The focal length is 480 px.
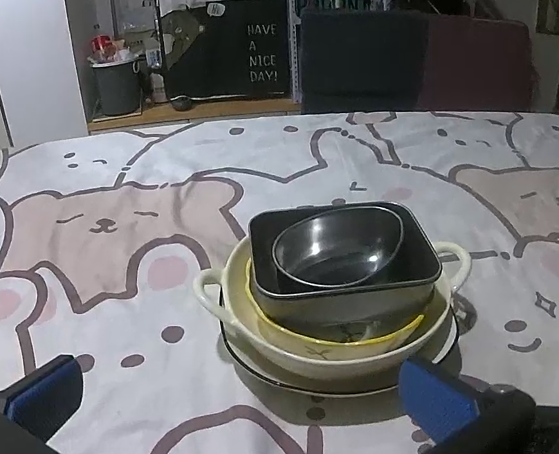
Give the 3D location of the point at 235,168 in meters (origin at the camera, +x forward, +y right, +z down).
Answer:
(0.661, -0.061, -0.081)

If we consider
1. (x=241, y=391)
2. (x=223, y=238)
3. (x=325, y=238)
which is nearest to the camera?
(x=241, y=391)

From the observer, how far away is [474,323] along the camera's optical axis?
408 mm

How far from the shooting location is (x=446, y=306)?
34.6 centimetres

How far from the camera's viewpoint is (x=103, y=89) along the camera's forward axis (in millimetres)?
2165

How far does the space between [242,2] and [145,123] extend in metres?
0.747

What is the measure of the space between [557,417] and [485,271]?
415 mm

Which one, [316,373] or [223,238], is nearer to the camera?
[316,373]

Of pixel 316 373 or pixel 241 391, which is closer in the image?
pixel 316 373

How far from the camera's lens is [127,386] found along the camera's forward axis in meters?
0.354

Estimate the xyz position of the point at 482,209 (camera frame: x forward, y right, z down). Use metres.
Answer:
(0.571, 0.257, -0.024)

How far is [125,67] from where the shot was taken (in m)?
2.126

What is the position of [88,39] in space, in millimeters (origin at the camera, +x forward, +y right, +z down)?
(2168, -947, -963)

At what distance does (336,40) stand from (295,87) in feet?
3.275

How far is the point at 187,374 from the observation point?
14.40 inches

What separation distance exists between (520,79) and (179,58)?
68.14 inches

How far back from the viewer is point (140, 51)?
2.251 m

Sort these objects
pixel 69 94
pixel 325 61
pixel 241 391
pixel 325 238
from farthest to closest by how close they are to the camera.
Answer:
pixel 69 94, pixel 325 61, pixel 325 238, pixel 241 391

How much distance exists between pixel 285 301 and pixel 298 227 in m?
0.080

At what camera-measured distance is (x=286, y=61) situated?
7.368ft

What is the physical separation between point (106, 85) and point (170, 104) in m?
0.341

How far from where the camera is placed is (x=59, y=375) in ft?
0.393

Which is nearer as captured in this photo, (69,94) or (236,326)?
(236,326)
